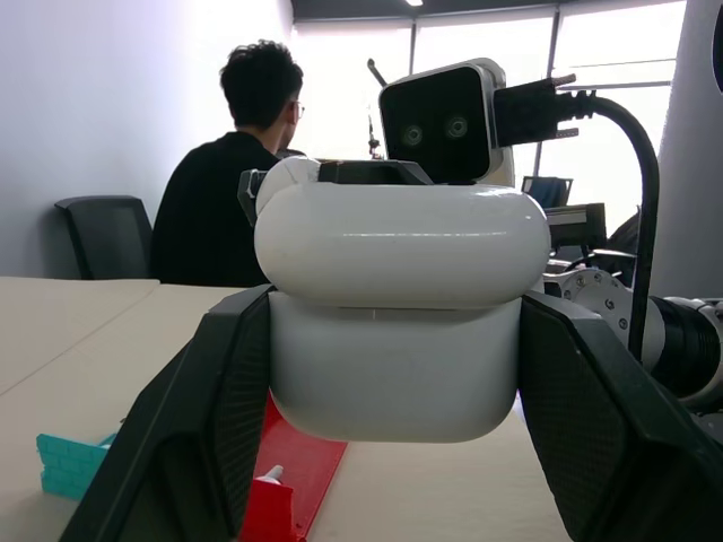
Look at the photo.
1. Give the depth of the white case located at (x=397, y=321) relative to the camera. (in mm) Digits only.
85
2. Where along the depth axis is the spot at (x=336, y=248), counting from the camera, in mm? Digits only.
77
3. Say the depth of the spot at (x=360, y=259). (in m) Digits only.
0.077
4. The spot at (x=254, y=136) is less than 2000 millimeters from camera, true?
Yes
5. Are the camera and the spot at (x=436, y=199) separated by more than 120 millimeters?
No
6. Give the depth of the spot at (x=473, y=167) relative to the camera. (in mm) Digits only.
175
